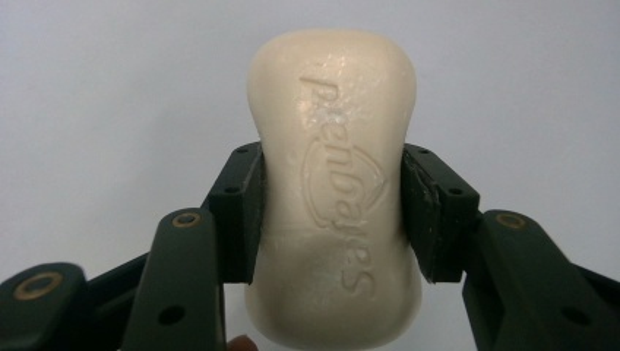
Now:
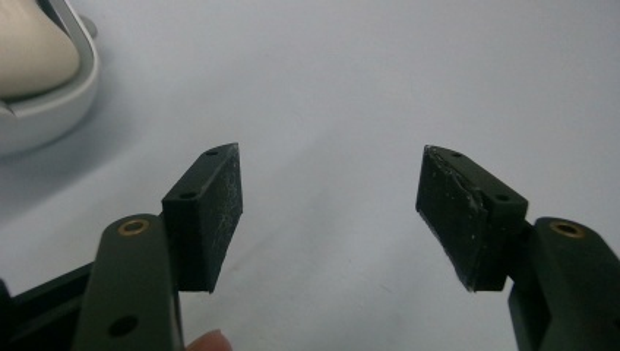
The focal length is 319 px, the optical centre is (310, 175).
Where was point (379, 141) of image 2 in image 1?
hidden
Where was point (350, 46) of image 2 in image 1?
[236, 117]
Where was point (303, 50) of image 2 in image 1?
[176, 139]
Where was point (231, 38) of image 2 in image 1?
[84, 142]
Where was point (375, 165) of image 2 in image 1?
hidden
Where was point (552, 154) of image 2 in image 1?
hidden
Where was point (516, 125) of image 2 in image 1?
hidden
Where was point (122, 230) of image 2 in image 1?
on the gripper
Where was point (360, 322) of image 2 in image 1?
out of view
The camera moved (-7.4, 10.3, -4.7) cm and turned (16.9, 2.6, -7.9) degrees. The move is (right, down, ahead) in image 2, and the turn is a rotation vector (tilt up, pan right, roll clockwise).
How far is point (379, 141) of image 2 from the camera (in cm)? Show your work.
Same point in image 1: hidden, so can't triangulate
Estimated depth: about 19.1 cm
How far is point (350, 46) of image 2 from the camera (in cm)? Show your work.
Same point in image 1: (236, 117)
Lens distortion: small
Without the rotation = (236, 117) rotated by (-16.9, -2.6, 7.9) degrees = (224, 201)
Shift in y = 201 - 46 = 155 px
Pixels from centre = 201 - 175 = 26 px
Depth = (focal length * move down - pixels from centre * move ahead) / shift = (319 * 10.3 - 26 * (-4.7)) / 155 = (3285.7 - (-122.2)) / 155 = 3407.9 / 155 = 22.0 cm
